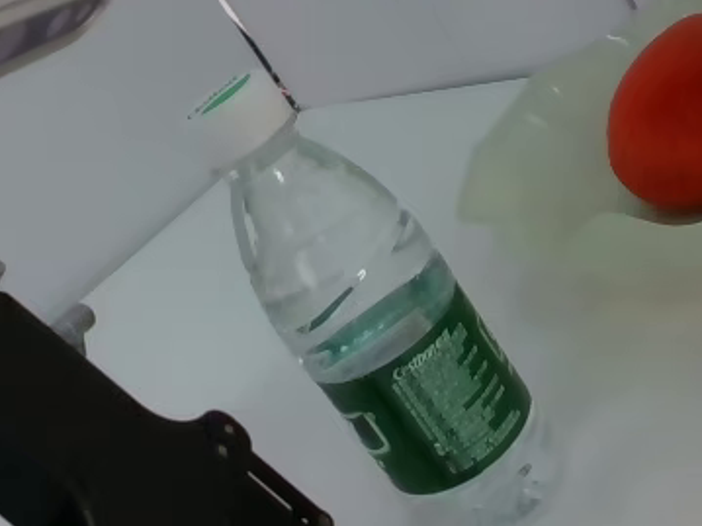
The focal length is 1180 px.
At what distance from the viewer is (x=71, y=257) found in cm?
93.0

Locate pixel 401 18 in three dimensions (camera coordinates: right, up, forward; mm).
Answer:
(36, 171, 824)

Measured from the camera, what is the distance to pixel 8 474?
0.316 m

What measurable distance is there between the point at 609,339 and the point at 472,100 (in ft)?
1.155

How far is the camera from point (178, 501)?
318 mm

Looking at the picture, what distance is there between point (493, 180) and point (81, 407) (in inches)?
10.29

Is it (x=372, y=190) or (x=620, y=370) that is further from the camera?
(x=620, y=370)

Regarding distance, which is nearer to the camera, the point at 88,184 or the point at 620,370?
the point at 620,370

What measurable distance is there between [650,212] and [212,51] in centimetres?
53.9

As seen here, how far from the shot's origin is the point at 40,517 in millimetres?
317

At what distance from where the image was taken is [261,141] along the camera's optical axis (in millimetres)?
363

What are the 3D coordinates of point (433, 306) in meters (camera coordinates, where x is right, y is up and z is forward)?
(0.027, -0.014, 0.382)

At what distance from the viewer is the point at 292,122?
1.223 ft

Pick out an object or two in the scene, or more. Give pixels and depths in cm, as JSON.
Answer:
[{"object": "orange", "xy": [683, 112], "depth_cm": 48.2}, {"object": "fruit plate", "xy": [556, 161], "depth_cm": 55.3}]

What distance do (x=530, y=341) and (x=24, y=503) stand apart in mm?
250

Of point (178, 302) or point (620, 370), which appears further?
point (178, 302)

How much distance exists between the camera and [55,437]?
12.46 inches

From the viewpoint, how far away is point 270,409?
23.25 inches
